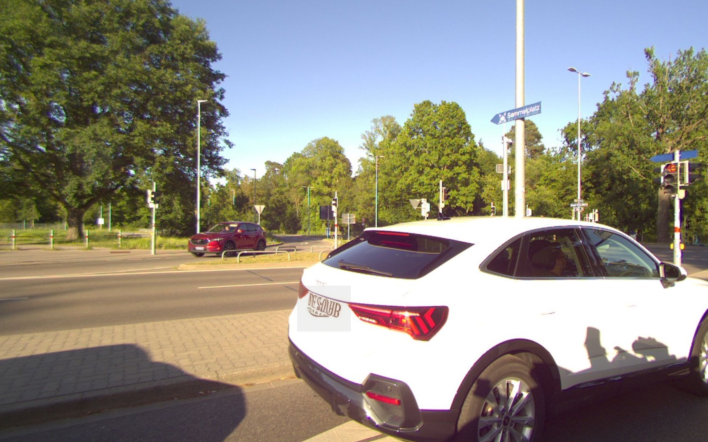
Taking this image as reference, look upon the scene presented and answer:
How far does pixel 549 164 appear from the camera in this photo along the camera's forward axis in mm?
70106

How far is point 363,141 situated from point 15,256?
65.3 meters

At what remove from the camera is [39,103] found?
82.6 ft

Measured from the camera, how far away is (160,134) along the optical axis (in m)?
27.0

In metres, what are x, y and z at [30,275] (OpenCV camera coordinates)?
(-7.98, 1.30, 10.29)

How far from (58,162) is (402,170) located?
44296mm

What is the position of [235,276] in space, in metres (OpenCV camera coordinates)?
(-3.08, 1.39, 10.73)

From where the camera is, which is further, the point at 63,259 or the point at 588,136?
the point at 588,136

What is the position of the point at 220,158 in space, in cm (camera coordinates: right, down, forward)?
(-1269, -570, 3914)

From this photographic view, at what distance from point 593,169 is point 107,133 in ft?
204

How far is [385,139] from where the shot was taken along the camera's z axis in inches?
3112

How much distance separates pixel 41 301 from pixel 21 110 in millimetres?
26758

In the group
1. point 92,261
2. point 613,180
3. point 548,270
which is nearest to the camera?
point 548,270

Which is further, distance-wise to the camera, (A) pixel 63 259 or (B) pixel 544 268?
(A) pixel 63 259

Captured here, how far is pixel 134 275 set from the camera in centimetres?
1045

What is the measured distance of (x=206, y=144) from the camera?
114ft

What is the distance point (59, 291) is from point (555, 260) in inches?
352

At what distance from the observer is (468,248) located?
2.51 m

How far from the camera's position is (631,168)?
38.8 metres

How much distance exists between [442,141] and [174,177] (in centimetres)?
4370

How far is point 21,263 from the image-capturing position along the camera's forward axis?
14.2m

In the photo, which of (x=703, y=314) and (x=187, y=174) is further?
(x=187, y=174)

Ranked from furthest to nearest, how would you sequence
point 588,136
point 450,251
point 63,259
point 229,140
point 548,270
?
1. point 588,136
2. point 229,140
3. point 63,259
4. point 548,270
5. point 450,251
